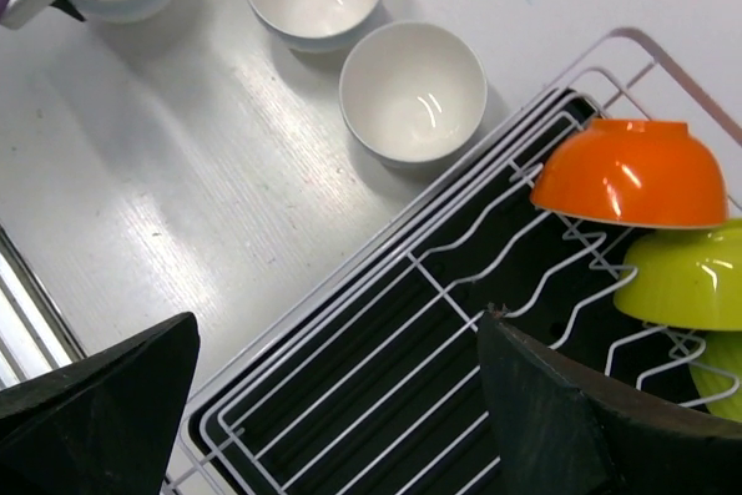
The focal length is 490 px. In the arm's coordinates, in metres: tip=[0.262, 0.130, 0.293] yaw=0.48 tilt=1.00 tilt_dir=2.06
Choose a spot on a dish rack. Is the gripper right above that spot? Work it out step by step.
Dish rack: pixel (341, 437)
Where the gripper would land: (354, 327)
Error right in the image ~ -0.009 m
Error up in the image ~ -0.081 m
Image right, in the arm's axes = (cos(yaw), sin(yaw)) = (cos(0.48), sin(0.48)) = (0.887, 0.462)
Image up, in the arm's axes = (-sin(yaw), cos(yaw)) = (-0.462, 0.887)
Move = error right * image right + error up * image up = -0.009 * (0.887, 0.462) + (-0.081) * (-0.462, 0.887) = (0.029, -0.076) m
Target = tip + move = (0.262, 0.130) + (0.029, -0.076) = (0.291, 0.054) m
Distance to move = sqrt(0.029**2 + (-0.076)**2) = 0.081 m
Lined up (within 0.02 m)? 0.081 >= 0.02, so no
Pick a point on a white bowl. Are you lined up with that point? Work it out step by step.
White bowl: pixel (413, 81)
Where the gripper would land: (354, 327)
Error right in the image ~ 0.050 m
Error up in the image ~ 0.211 m
Image right, in the arm's axes = (cos(yaw), sin(yaw)) = (cos(0.48), sin(0.48)) = (0.887, 0.462)
Image up, in the arm's axes = (-sin(yaw), cos(yaw)) = (-0.462, 0.887)
Move = error right * image right + error up * image up = 0.050 * (0.887, 0.462) + 0.211 * (-0.462, 0.887) = (-0.053, 0.210) m
Target = tip + move = (0.262, 0.130) + (-0.053, 0.210) = (0.209, 0.340) m
Distance to move = sqrt((-0.053)**2 + 0.210**2) = 0.217 m
Lined up (within 0.02 m)? 0.217 >= 0.02, so no
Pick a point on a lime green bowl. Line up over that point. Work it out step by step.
Lime green bowl: pixel (723, 346)
Where the gripper would land: (354, 327)
Error right in the image ~ 0.251 m
Error up in the image ~ -0.012 m
Image right, in the arm's axes = (cos(yaw), sin(yaw)) = (cos(0.48), sin(0.48)) = (0.887, 0.462)
Image up, in the arm's axes = (-sin(yaw), cos(yaw)) = (-0.462, 0.887)
Move = error right * image right + error up * image up = 0.251 * (0.887, 0.462) + (-0.012) * (-0.462, 0.887) = (0.228, 0.105) m
Target = tip + move = (0.262, 0.130) + (0.228, 0.105) = (0.490, 0.235) m
Distance to move = sqrt(0.228**2 + 0.105**2) = 0.251 m
Already lined up (within 0.02 m)? 0.251 >= 0.02, so no
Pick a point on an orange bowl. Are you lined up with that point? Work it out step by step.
Orange bowl: pixel (635, 173)
Where the gripper would land: (354, 327)
Error right in the image ~ 0.166 m
Error up in the image ~ 0.089 m
Image right, in the arm's axes = (cos(yaw), sin(yaw)) = (cos(0.48), sin(0.48)) = (0.887, 0.462)
Image up, in the arm's axes = (-sin(yaw), cos(yaw)) = (-0.462, 0.887)
Move = error right * image right + error up * image up = 0.166 * (0.887, 0.462) + 0.089 * (-0.462, 0.887) = (0.106, 0.156) m
Target = tip + move = (0.262, 0.130) + (0.106, 0.156) = (0.368, 0.286) m
Distance to move = sqrt(0.106**2 + 0.156**2) = 0.189 m
Lined up (within 0.02 m)? 0.189 >= 0.02, so no
